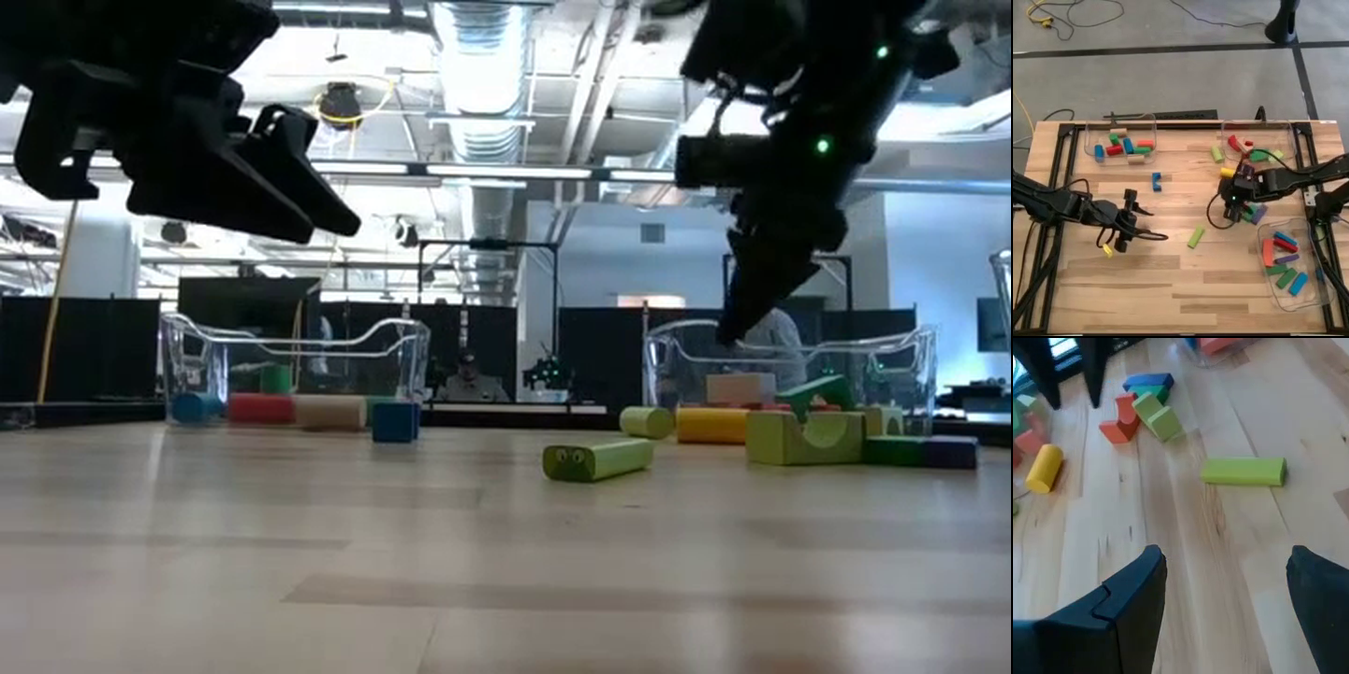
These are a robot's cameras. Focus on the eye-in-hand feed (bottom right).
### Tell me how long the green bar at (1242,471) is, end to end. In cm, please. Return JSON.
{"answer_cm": 7.8}

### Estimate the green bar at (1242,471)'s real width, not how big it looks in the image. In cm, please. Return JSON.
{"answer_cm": 2.6}

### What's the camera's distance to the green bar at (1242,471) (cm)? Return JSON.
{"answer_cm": 26.8}

